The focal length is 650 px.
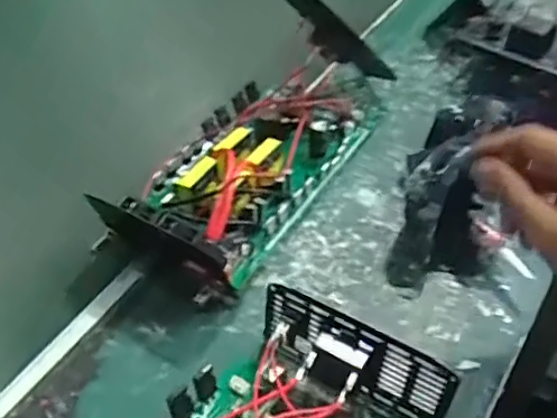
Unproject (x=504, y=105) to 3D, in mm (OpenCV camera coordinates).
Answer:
(204, -93, 605)

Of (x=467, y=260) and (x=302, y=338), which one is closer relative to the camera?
(x=302, y=338)

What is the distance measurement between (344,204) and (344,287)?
0.093m

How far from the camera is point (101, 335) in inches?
18.68

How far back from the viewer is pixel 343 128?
2.069 ft

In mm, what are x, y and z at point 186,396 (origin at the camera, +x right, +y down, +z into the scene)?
(-57, 117, 401)

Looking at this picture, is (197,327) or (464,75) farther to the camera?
(464,75)

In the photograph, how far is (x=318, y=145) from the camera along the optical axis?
23.79 inches

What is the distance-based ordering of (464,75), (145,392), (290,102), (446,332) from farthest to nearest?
(464,75), (290,102), (446,332), (145,392)

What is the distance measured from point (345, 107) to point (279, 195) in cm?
14.1

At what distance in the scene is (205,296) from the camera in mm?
475

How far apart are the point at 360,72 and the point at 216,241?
0.974 ft

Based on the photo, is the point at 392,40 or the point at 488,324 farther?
the point at 392,40

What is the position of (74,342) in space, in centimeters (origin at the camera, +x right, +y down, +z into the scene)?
(-15.0, 9.8, 47.2)

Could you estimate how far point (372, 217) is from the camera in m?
0.562

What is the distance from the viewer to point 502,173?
15.69 inches

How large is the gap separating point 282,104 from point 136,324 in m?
0.257

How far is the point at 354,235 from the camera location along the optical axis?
546mm

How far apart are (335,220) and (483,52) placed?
259 millimetres

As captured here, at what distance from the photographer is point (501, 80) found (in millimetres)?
663

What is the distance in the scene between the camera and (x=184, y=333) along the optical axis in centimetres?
47.7

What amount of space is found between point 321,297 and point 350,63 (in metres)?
0.270

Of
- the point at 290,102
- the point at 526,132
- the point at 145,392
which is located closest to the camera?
the point at 526,132
